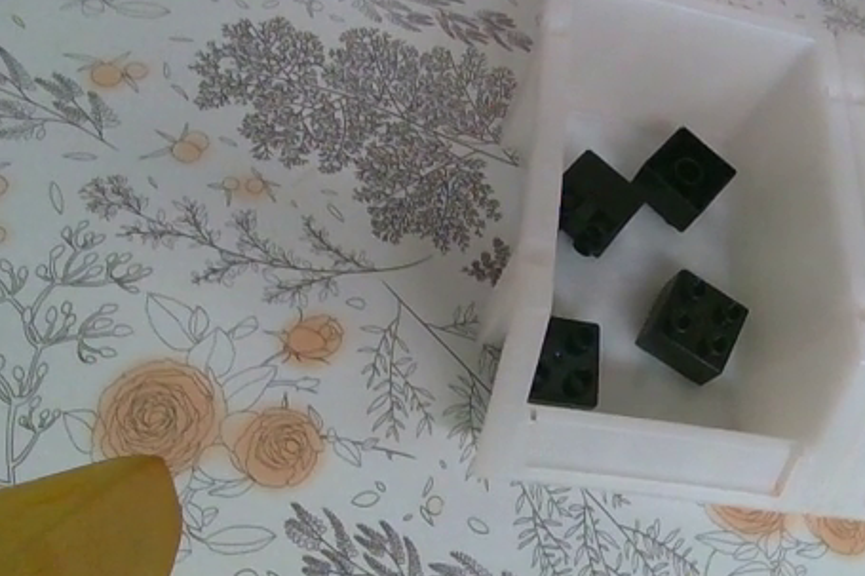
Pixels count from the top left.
Operator: Which direction of camera yaw, right or left, would take the dark block near [691, 329] farther from the middle of the image?
Robot: left
Operator: If you stood where the camera is, facing the same way, which way, left or right, would you turn your head to look straight at the dark block near [691, 329]?
Robot: right
Operator: Splitting the image down the middle, would the left piece hold more or less of the small black lego near [565, 381] than the right piece?
Robot: less
Operator: Sorting the image centre and the small black lego near [565, 381] by x descending, which comes first, the object or the centre?
Robot: the object
